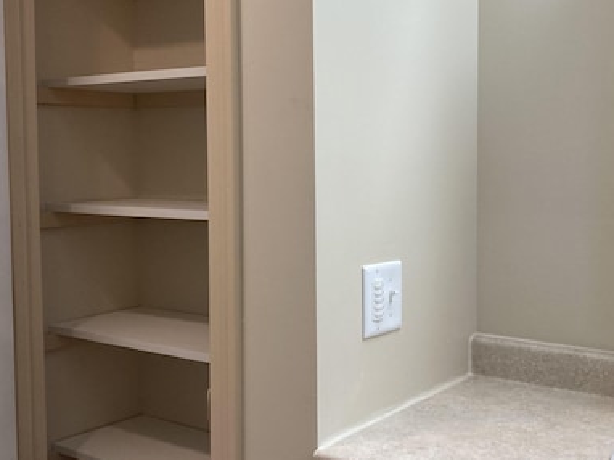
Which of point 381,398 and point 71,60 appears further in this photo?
point 71,60

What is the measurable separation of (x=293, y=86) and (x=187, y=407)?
46.7 inches

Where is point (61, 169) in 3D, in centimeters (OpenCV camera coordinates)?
(-62, -15, 211)

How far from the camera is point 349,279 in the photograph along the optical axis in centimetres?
145

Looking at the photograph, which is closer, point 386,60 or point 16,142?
point 386,60

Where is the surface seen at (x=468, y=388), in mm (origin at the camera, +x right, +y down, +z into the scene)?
(332, 324, 1722)

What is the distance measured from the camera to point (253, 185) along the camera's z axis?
144 cm

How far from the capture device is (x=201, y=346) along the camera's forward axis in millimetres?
1856

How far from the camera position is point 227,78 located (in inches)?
56.5

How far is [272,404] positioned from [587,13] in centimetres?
97

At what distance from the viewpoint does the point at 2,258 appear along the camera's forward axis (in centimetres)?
183

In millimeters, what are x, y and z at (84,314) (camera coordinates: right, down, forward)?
(-579, 219, 2193)

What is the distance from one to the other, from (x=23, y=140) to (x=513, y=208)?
1099 mm

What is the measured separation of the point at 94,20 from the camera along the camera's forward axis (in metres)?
2.16

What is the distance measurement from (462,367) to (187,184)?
0.87 meters

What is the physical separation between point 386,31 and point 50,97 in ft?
3.08

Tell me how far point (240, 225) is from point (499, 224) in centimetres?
62

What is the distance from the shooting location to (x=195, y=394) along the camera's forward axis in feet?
7.35

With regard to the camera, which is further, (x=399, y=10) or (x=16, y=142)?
(x=16, y=142)

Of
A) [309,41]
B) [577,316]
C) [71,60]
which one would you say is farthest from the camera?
[71,60]

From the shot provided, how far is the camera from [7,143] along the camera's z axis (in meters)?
1.85

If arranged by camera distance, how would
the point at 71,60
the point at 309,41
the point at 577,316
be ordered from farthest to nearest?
the point at 71,60, the point at 577,316, the point at 309,41

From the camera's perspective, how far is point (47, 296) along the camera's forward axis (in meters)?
2.10
